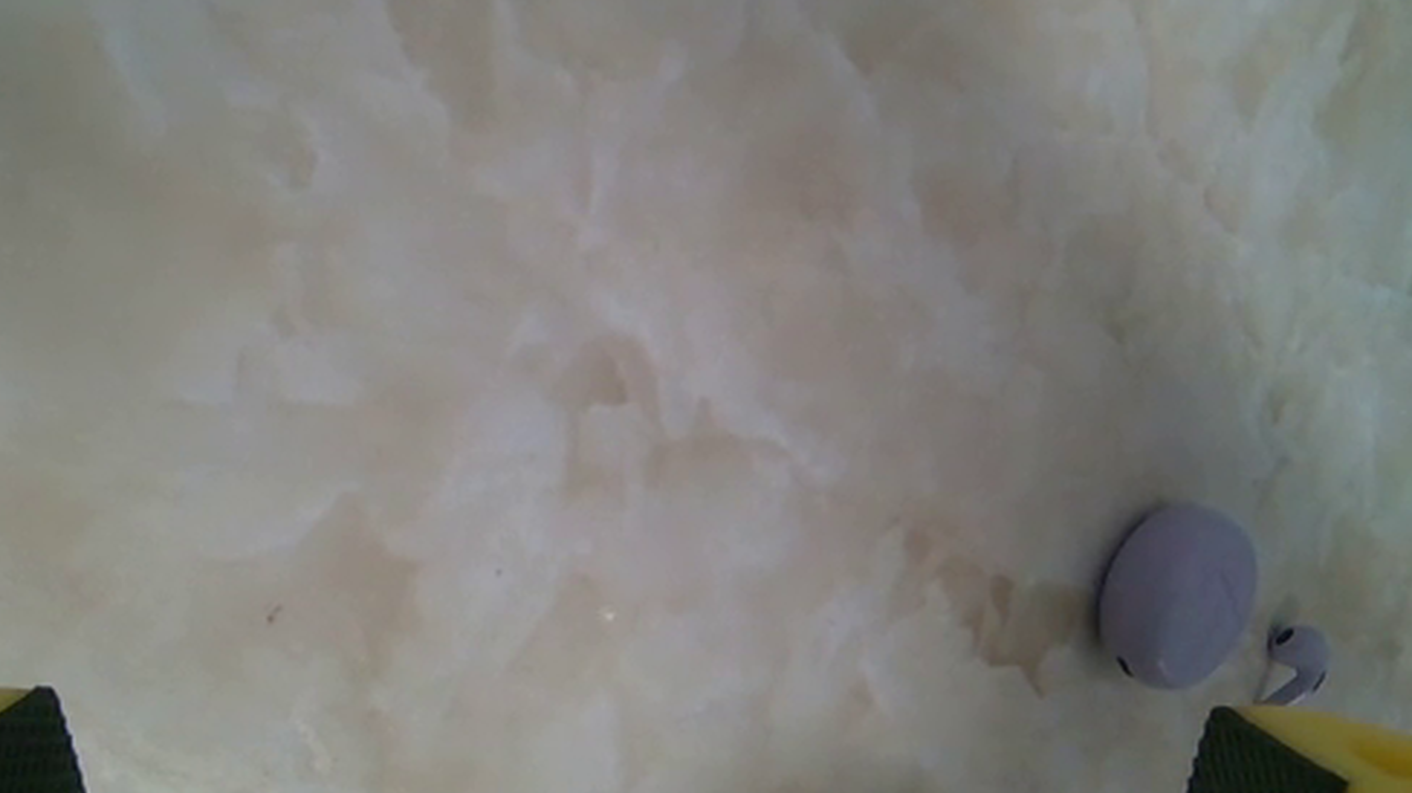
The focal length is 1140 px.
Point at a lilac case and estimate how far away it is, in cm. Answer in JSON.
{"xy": [1179, 594], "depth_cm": 28.3}
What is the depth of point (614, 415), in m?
0.205
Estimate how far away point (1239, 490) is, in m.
0.326
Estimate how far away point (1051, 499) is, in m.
0.279
